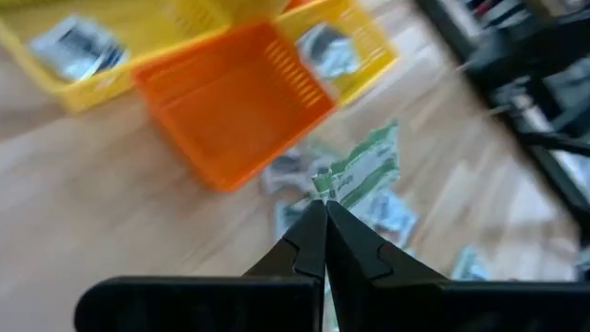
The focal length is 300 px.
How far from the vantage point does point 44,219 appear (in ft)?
0.68

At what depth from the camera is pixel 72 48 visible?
9.64 inches

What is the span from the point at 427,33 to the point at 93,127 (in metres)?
0.58

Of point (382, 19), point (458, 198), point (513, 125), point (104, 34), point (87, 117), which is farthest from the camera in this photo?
point (513, 125)

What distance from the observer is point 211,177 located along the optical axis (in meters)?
0.22

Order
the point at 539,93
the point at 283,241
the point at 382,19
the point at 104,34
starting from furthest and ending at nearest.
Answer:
the point at 539,93 > the point at 382,19 > the point at 104,34 > the point at 283,241

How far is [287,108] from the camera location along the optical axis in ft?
1.09

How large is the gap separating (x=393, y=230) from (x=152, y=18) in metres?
0.34

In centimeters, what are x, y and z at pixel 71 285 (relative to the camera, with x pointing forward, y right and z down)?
(20.2, -15.0, 8.1)

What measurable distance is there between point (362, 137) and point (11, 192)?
1.112ft

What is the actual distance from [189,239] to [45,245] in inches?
3.69

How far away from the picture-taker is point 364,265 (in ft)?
0.21

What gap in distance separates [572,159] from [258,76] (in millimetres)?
796

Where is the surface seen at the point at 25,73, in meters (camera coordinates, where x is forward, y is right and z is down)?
(0.230, -0.205, -0.071)

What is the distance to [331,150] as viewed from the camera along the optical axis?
0.36 m

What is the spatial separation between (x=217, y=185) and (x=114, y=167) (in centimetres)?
9.1

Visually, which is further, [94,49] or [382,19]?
[382,19]

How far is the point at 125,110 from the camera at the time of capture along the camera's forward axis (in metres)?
0.26

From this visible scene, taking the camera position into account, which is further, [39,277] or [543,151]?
[543,151]

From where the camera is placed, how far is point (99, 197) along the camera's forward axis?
22.7 cm

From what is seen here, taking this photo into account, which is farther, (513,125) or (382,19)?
(513,125)

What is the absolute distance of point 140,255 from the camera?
0.745 feet

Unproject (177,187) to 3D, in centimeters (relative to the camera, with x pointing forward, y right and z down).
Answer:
(25.7, -10.0, 1.8)
